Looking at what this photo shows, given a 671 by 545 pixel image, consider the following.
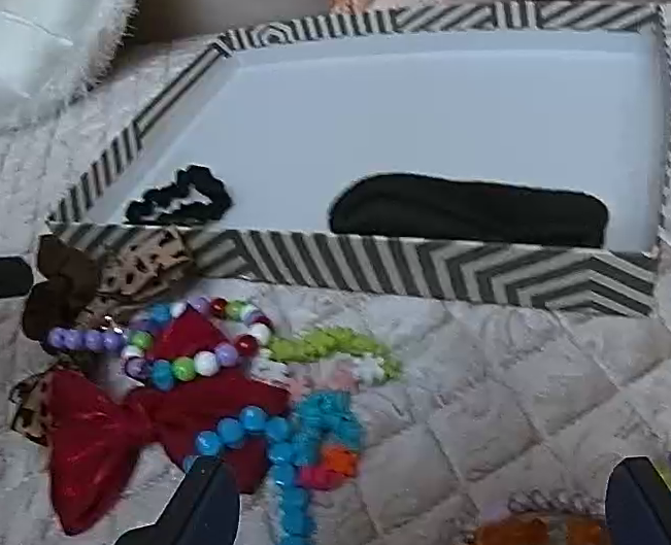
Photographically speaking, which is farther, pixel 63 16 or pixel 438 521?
pixel 63 16

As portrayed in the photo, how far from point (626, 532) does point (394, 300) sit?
0.611 ft

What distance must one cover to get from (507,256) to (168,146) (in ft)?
0.955

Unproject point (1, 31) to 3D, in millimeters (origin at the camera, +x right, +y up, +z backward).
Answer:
(-342, 243, -547)

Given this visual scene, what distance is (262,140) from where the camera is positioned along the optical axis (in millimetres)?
405

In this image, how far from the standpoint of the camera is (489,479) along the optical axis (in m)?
0.201

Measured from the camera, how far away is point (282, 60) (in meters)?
0.479

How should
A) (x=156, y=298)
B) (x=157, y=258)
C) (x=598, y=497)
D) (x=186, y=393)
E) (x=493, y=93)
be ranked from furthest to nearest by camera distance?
1. (x=493, y=93)
2. (x=156, y=298)
3. (x=157, y=258)
4. (x=186, y=393)
5. (x=598, y=497)

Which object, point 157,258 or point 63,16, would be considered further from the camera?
point 63,16

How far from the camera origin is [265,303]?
0.298 meters

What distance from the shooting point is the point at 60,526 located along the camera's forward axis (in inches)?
9.33

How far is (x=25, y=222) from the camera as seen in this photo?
1.485 feet

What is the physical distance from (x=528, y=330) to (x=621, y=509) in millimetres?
148

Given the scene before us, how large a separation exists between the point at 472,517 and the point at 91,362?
0.662ft

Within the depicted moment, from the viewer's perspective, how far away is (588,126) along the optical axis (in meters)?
0.320

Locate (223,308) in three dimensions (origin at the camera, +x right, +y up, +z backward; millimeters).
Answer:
(-53, -16, -294)

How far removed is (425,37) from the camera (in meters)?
0.419

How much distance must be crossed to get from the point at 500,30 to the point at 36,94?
448mm

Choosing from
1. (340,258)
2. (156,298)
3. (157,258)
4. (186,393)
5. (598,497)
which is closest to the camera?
(598,497)

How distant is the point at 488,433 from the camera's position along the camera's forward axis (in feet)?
0.701

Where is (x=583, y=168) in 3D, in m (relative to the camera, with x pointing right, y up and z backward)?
(0.122, 0.053, -0.297)

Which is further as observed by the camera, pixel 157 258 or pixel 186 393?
pixel 157 258

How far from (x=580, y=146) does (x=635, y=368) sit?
0.465 feet
